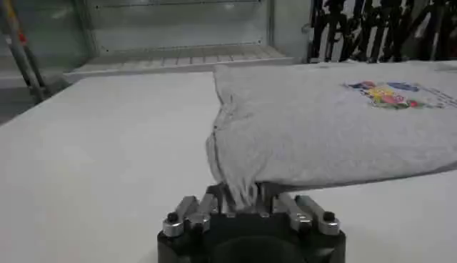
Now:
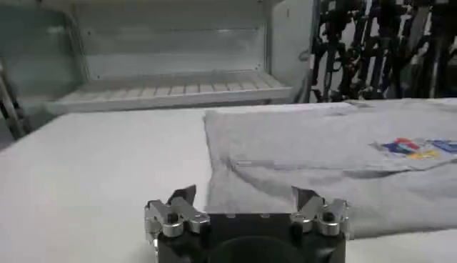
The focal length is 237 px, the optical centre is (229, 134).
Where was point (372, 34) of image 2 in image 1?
[374, 5]
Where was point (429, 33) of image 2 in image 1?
[432, 2]
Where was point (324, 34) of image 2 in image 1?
[326, 5]
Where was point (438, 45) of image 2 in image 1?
[440, 14]
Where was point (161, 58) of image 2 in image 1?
[166, 31]
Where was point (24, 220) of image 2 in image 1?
[75, 144]
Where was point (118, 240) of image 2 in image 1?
[150, 154]
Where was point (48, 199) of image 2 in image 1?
[89, 132]
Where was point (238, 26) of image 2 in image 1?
out of view
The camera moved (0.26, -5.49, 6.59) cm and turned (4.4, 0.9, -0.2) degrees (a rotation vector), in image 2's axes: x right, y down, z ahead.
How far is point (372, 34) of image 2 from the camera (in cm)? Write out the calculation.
In image 1: (374, 5)
Lens distortion: small
Without the rotation = (374, 5) rotated by (-4.4, -0.9, 0.2) degrees = (364, 29)
Disparity in x = 364 - 372 = -8 px, too small to triangulate
Depth: about 111.9 cm
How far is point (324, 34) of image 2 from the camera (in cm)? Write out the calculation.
In image 1: (326, 5)
Lens distortion: small
Without the rotation = (326, 5) rotated by (-4.4, -0.9, 0.2) degrees = (319, 29)
Disparity in x = 319 - 324 = -5 px, too small to triangulate
Depth: about 107.1 cm
